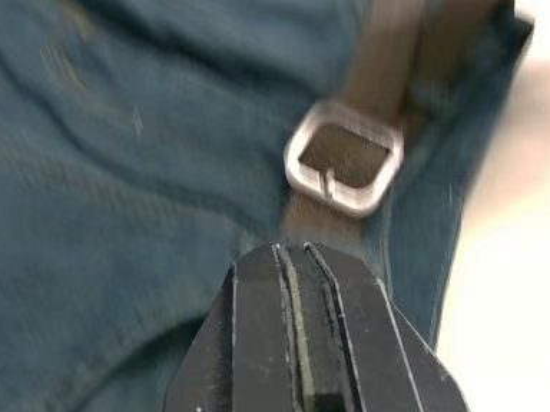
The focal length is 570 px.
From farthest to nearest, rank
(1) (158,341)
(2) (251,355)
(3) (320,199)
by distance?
(3) (320,199) → (1) (158,341) → (2) (251,355)

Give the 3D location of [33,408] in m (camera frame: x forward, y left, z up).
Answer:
(0.157, 0.069, -0.058)

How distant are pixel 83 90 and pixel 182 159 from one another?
5.2 centimetres

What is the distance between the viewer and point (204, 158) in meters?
0.235

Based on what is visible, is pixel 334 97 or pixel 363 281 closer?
pixel 363 281

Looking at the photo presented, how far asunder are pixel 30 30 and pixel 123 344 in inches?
5.91

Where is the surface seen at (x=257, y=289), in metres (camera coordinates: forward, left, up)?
(0.072, 0.002, -0.011)

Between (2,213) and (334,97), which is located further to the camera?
(334,97)

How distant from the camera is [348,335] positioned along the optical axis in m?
0.065

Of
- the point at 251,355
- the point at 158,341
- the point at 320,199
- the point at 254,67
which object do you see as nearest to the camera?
the point at 251,355

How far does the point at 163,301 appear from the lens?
0.189 m

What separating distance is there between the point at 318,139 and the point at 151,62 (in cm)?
8.6

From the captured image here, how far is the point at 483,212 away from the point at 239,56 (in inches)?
5.52

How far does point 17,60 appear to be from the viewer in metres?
0.236

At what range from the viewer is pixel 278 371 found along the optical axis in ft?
0.198

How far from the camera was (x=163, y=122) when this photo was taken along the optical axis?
0.791 ft

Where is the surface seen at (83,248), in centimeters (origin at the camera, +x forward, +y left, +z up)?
(20.1, 6.9, -1.5)

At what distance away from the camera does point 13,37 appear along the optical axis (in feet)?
0.789

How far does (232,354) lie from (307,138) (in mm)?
182

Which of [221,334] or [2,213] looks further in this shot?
[2,213]

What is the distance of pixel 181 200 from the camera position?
221 millimetres

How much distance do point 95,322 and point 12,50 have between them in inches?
5.05

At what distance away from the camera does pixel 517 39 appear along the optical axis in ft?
1.051
